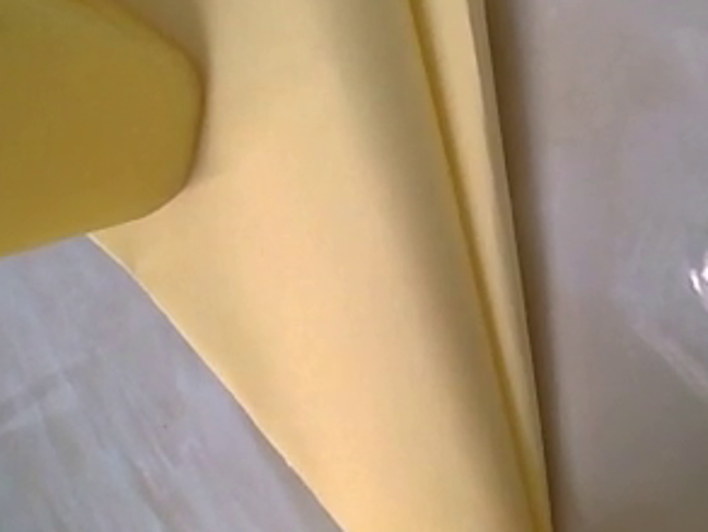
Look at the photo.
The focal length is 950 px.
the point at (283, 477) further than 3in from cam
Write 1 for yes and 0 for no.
1
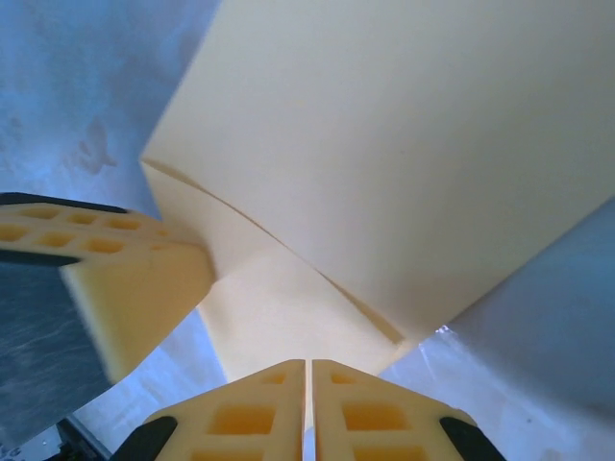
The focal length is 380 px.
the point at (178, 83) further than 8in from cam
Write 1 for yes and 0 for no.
0
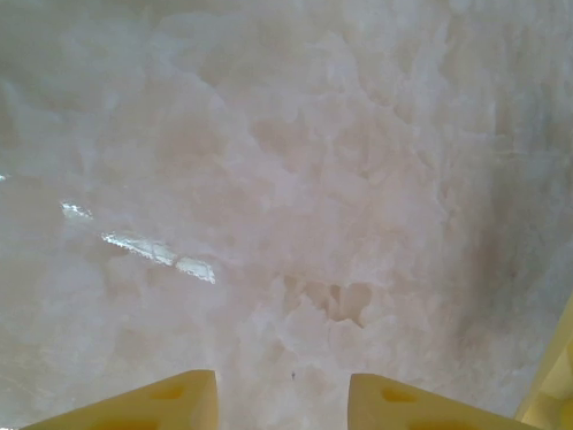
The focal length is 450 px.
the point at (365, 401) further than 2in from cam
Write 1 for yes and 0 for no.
1
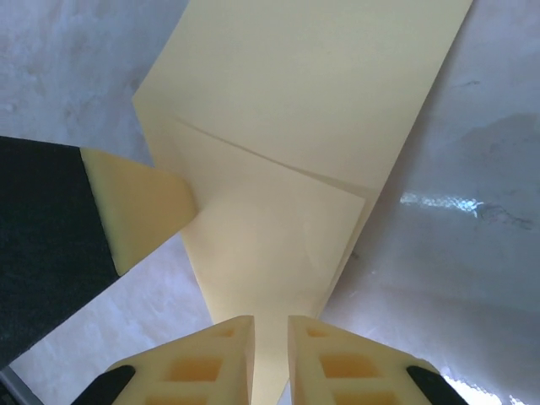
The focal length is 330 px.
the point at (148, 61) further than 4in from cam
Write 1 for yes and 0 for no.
1
